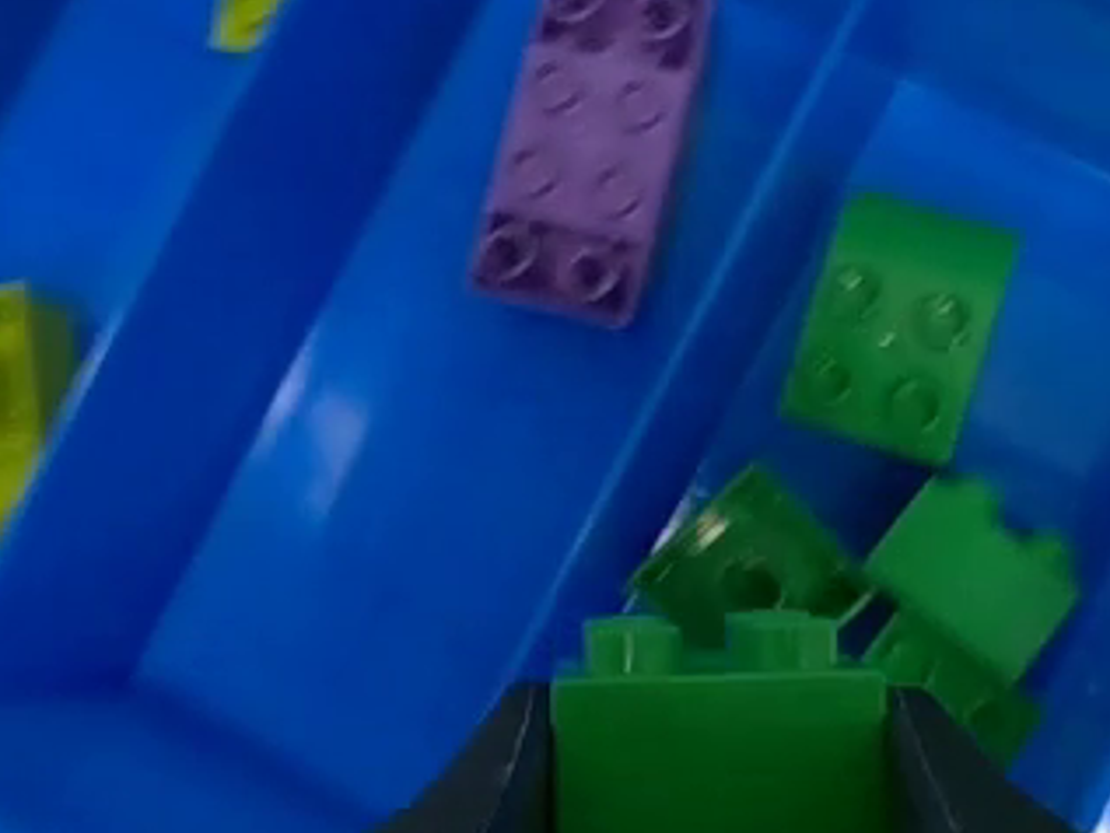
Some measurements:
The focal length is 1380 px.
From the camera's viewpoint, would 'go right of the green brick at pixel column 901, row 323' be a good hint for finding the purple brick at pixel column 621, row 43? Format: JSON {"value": "no"}
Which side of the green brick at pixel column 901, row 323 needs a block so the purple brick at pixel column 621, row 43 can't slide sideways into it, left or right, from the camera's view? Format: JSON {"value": "left"}
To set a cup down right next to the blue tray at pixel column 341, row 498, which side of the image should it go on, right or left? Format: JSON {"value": "left"}
